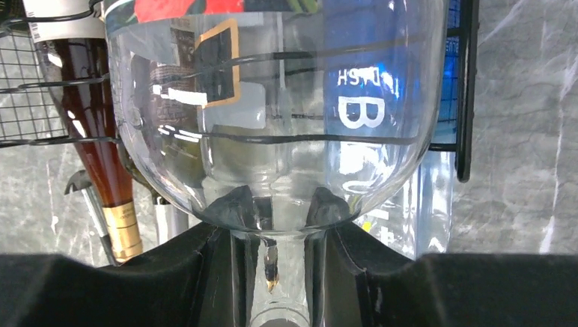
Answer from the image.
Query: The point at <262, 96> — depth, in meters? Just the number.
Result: 0.067
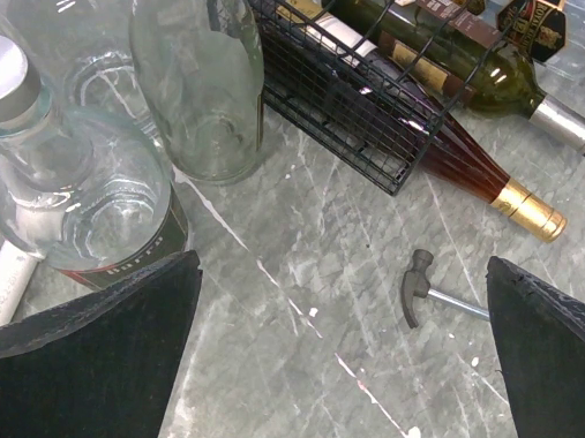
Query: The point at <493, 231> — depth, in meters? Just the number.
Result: 0.443
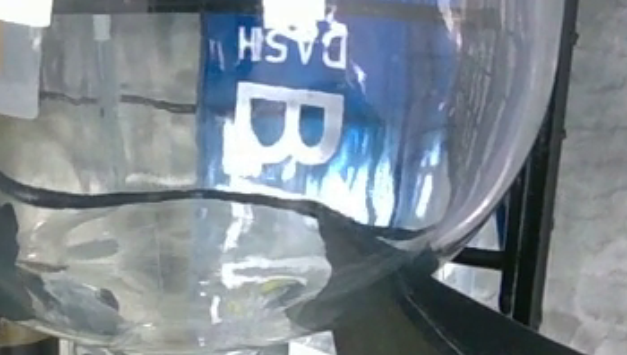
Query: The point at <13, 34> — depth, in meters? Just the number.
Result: 0.067
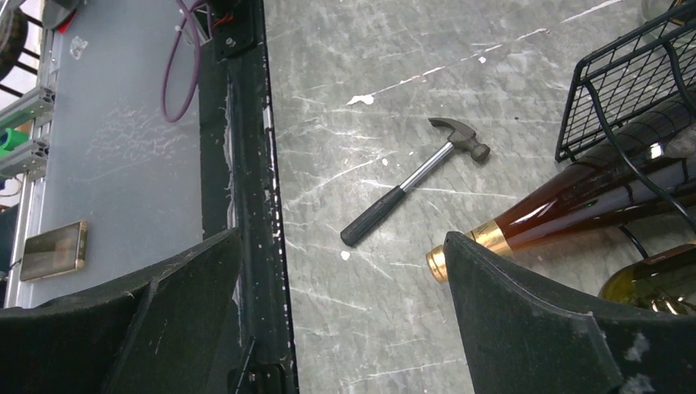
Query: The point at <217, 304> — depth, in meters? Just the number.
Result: 0.125
